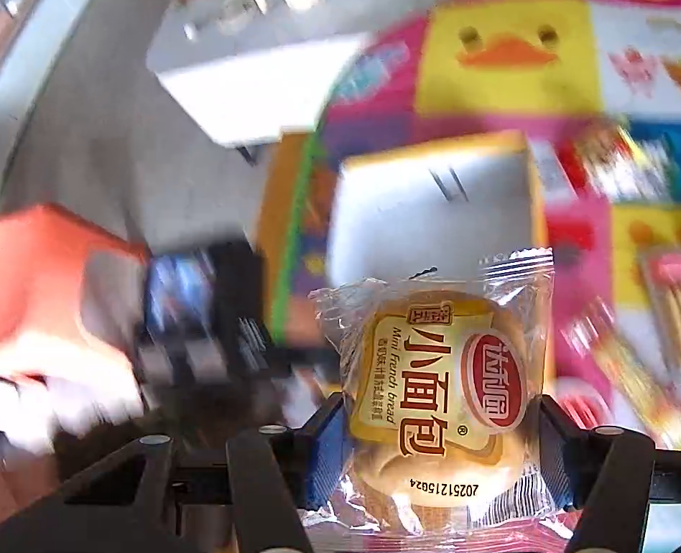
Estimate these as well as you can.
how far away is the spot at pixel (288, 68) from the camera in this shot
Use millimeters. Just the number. 841
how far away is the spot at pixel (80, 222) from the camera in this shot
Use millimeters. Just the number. 1082
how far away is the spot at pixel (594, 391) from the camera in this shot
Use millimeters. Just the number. 384
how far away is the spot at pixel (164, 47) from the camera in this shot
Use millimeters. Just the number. 923
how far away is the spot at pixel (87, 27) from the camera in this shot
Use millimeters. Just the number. 1850
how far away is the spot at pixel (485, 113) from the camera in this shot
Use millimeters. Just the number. 497
